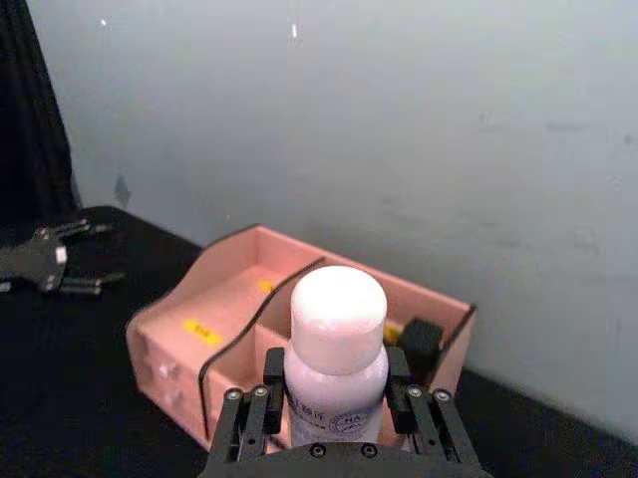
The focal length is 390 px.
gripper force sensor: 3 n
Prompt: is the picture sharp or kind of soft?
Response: a bit soft and grainy

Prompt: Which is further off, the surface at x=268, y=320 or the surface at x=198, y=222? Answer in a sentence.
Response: Comparing the surface at x=268, y=320 with the surface at x=198, y=222, the object at greater depth is the surface at x=198, y=222.

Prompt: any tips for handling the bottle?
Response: keep it upright and don't squeeze too hard

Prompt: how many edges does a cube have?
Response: twelve edges

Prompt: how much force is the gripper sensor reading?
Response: it's reading 3 n.

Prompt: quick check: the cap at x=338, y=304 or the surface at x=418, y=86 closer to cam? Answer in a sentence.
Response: In this photo, of the cap at x=338, y=304 and the surface at x=418, y=86, the one closer to the camera is the cap at x=338, y=304.

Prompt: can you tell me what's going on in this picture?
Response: a gripper is holding a white bottle in front of a pink organizer on a black surface, with a plain grey wall behind and another gripper off to the left.

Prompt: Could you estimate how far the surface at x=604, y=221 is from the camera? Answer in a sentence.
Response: Relative to the camera, the surface at x=604, y=221 sits at a depth of 35.2cm.

